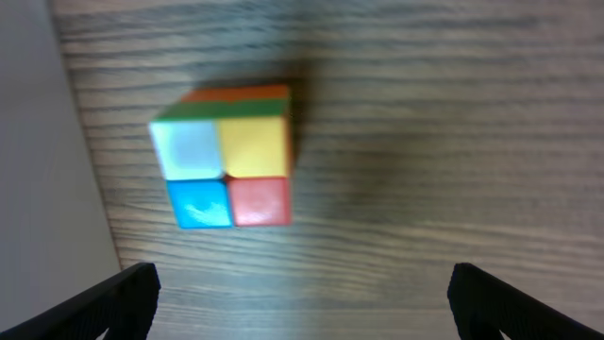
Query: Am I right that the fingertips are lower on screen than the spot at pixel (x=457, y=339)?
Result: No.
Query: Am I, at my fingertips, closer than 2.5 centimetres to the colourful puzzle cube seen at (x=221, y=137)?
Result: No.
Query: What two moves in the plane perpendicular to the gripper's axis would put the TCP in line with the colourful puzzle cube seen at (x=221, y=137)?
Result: Left 2.9 centimetres / up 3.5 centimetres.
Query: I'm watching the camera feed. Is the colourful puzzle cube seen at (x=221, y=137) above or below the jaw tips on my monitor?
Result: Above.
